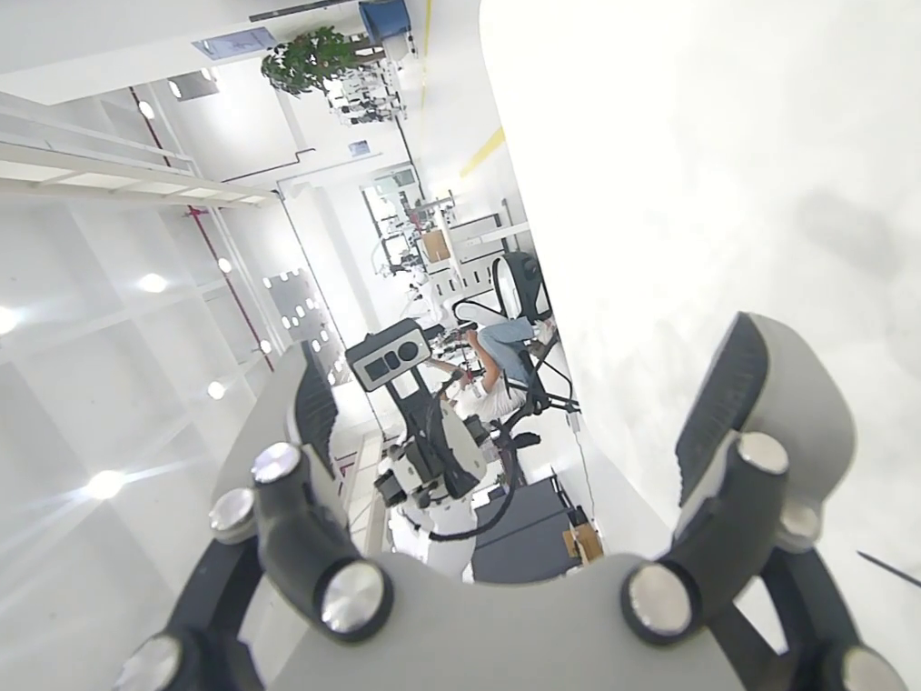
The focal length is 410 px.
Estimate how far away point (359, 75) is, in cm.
550.2
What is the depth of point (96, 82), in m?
4.211
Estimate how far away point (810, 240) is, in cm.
16.5
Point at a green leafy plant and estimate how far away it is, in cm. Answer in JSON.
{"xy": [315, 56], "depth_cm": 483.5}
